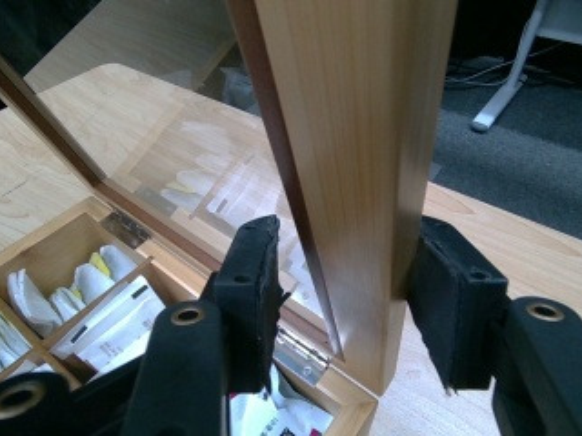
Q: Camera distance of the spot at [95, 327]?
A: Approx. 217 millimeters
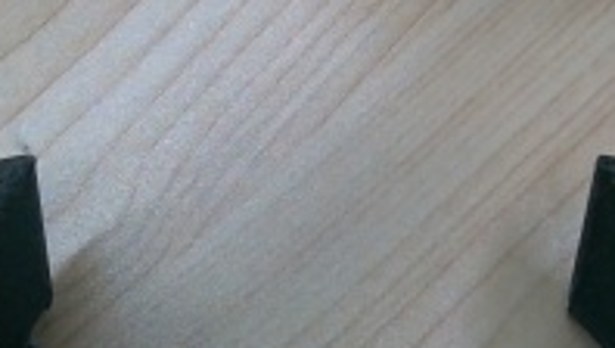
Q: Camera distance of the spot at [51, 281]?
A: Approx. 99 millimeters
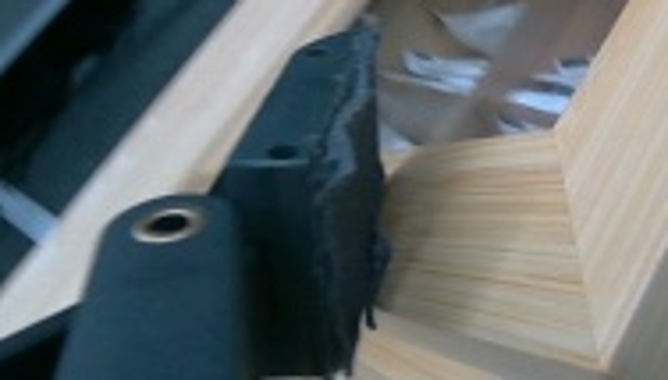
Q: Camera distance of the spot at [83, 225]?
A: Approx. 466 millimeters
